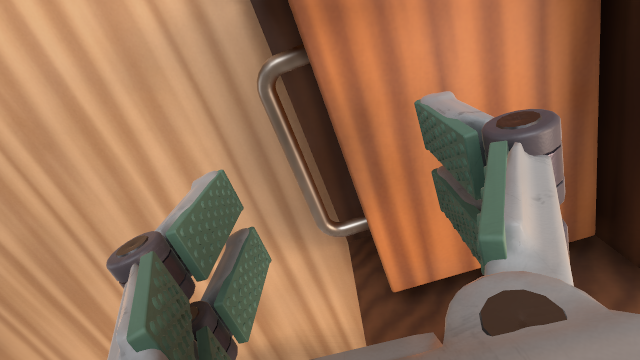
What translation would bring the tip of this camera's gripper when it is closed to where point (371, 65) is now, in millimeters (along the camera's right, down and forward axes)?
(16, -58, 11)

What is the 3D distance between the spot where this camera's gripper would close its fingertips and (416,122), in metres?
0.06

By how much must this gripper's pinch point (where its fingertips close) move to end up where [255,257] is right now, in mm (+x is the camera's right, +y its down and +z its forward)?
(-34, 24, 10)

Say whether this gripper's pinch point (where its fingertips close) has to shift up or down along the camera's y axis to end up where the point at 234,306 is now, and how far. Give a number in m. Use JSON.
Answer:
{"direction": "down", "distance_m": 0.035}

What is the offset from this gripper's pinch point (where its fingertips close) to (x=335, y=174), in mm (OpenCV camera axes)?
(6, -13, 128)

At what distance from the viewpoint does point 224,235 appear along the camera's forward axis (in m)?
0.12

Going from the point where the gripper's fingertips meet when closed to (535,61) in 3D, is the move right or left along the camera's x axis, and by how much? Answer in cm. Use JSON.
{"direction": "right", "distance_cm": 8.8}

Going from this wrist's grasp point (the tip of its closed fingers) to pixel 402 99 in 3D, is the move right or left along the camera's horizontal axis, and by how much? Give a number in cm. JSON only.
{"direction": "right", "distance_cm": 3.1}

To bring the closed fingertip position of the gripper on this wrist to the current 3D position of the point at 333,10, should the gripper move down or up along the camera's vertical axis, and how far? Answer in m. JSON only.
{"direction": "up", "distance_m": 0.077}

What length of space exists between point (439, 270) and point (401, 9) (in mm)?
142

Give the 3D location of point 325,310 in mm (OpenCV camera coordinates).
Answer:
(6, 131, 326)

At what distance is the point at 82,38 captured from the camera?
211mm

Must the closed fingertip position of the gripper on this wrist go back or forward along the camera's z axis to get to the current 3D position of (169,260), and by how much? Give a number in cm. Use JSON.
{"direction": "back", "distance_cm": 3.4}

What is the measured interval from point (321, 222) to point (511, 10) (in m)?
0.14

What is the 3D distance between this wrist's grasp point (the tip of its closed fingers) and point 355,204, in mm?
143

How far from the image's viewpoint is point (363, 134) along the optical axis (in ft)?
0.50

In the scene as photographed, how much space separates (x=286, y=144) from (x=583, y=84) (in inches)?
5.67

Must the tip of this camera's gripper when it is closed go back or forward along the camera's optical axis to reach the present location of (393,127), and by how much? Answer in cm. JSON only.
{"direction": "forward", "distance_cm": 2.4}

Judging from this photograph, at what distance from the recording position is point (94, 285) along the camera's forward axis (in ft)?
0.99

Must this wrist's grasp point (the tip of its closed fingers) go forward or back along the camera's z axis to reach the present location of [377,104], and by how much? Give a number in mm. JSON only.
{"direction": "forward", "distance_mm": 19}
